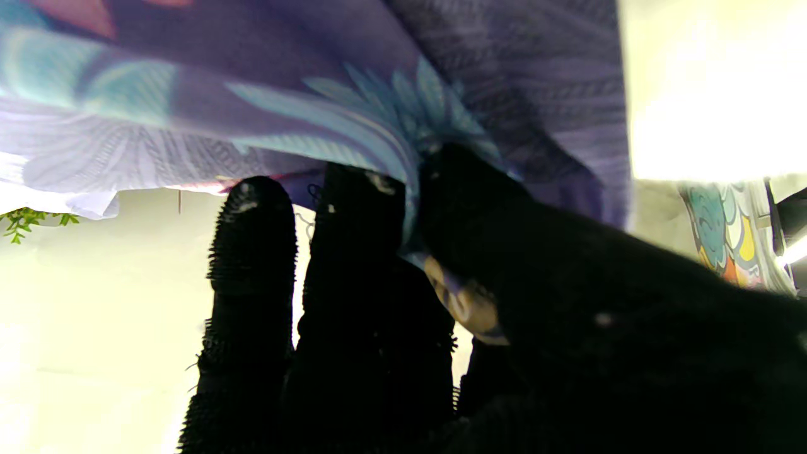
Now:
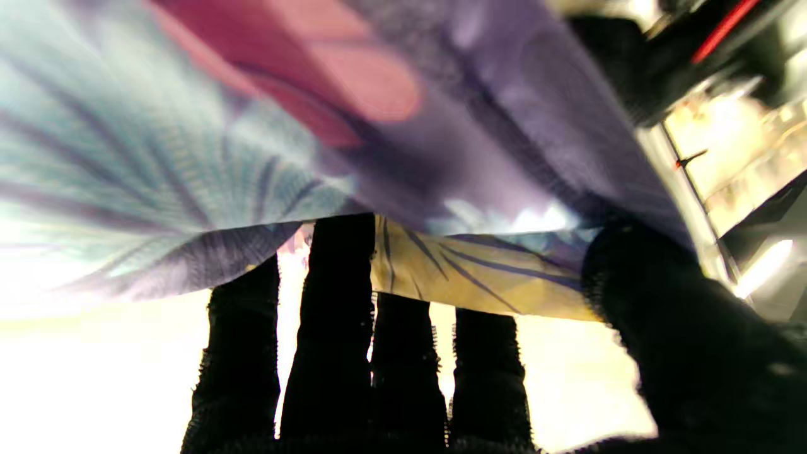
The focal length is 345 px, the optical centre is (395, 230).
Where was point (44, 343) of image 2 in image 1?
[141, 246]
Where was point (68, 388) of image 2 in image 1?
[164, 286]
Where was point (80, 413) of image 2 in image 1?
[175, 307]
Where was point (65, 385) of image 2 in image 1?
[161, 283]
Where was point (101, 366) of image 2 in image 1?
[190, 270]
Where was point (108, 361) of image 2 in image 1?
[196, 267]
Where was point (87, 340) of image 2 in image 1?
[177, 247]
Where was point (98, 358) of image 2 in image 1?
[187, 263]
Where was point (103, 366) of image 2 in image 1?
[192, 270]
